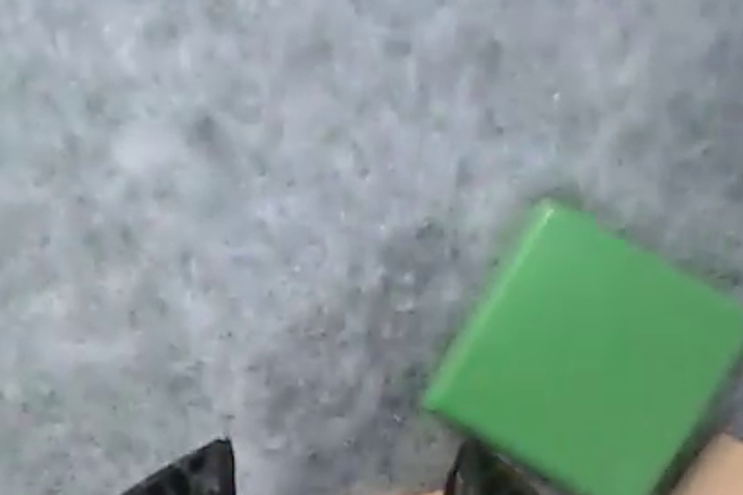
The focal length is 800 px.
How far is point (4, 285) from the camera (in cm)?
13.1
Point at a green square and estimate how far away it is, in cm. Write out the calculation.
Pixel: (590, 365)
Edges: (484, 298), (699, 423)
Size in pixels = sqrt((699 - 484)^2 + (423 - 298)^2) = 249 px
Real size ≈ 3.5 cm
Depth = focal length * real size / size in pixels = 800 * 3.5 / 249 = 11.2 cm
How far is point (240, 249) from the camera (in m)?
0.13
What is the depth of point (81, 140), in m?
0.13
